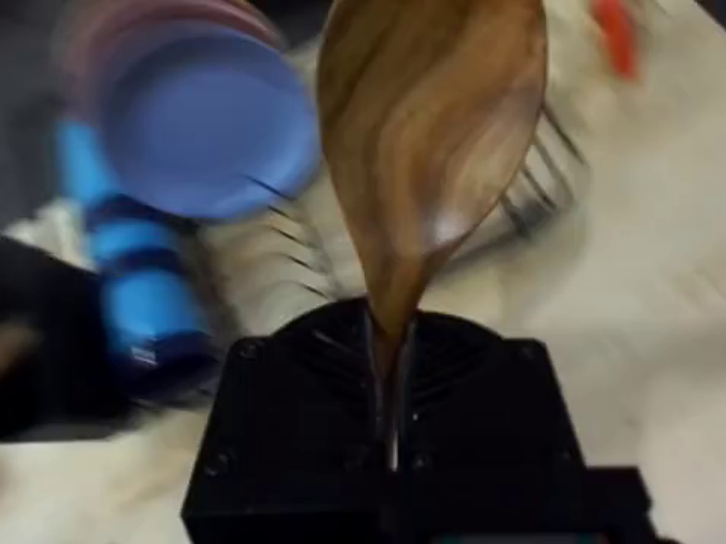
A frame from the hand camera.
How far is the spot at pixel <179, 381> to the blue cup near <135, 272>? Round it.
=> 4 in
Estimate the camera's range to the blue cup near <135, 272>. Round it.
=> 17 in
What depth does the camera see the lavender plate near <203, 98> at? Round it.
=> 17 in
How far away does the spot at pixel <698, 328> sit from the point where this was shot? Round it.
=> 16 in
